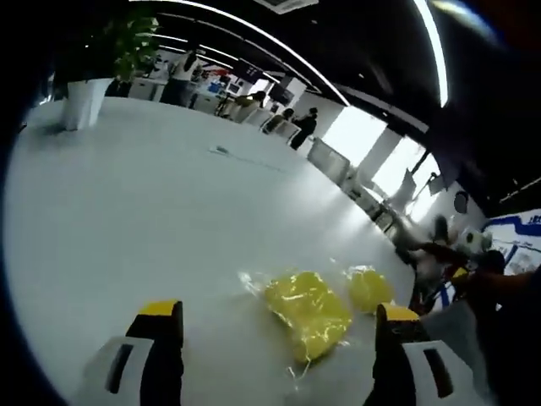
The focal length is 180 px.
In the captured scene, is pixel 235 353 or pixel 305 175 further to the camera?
pixel 305 175

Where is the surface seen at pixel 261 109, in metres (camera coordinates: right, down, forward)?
(-0.259, -1.543, 2.188)

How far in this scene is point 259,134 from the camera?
2.927 feet

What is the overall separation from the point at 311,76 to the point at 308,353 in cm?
602.1

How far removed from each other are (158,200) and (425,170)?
433.8cm

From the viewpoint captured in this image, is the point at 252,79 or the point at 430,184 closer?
the point at 430,184

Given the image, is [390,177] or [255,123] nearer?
[255,123]

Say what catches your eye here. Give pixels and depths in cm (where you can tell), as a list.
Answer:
- plant [118, 51]
- table [152, 220]: 17.5 cm

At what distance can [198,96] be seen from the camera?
6.932ft

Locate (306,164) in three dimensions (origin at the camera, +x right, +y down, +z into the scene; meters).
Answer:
(0.141, -0.287, 0.916)

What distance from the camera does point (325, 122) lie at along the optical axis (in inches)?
191.91

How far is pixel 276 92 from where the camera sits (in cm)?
284.8

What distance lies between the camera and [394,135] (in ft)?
11.750

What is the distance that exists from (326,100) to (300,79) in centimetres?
112.2

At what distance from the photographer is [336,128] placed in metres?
4.670

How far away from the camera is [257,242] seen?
25.5 centimetres

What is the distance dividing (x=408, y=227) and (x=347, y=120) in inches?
191.99

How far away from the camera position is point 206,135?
18.36 inches
